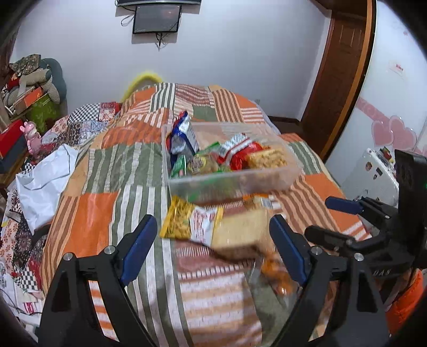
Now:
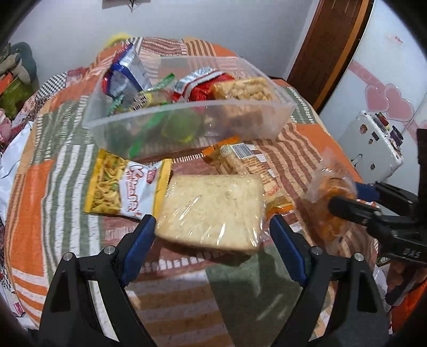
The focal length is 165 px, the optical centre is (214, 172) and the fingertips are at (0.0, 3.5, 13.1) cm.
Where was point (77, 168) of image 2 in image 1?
[144, 204]
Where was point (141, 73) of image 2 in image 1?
[193, 137]
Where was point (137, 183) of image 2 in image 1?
[203, 221]
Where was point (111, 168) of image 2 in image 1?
[182, 209]
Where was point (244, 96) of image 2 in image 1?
[268, 163]
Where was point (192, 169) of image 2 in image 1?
[233, 212]
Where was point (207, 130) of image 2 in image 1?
[241, 185]
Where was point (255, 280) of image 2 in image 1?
[274, 281]
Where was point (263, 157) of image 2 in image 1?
[279, 204]
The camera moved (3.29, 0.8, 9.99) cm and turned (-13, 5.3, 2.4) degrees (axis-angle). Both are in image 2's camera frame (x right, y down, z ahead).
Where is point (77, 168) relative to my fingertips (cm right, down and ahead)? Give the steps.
Match in image 1: (144, 204)
Lens distortion: too large to triangulate
Estimated depth ≈ 15.7 cm
Right of the camera ≈ -17.6 cm
Down from the camera ≈ -0.5 cm
Offset = (right, down, depth) - fingertips = (-17.6, -0.5, 15.7) - (0.0, 3.5, 13.1) = (-17.6, -4.0, 2.6) cm
If I closed now, would that point be between the fingertips? no
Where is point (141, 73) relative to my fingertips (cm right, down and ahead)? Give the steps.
Match in image 1: (193, 137)
Lens distortion: too large to triangulate
Estimated depth ≈ 19.7 cm
Right of the camera ≈ -10.9 cm
Down from the camera ≈ -14.9 cm
Offset = (right, down, depth) - fingertips = (-10.9, -14.9, 19.7) - (0.0, 3.5, 13.1) = (-10.9, -18.4, 6.6) cm
If I closed now, would that point be between the fingertips? no
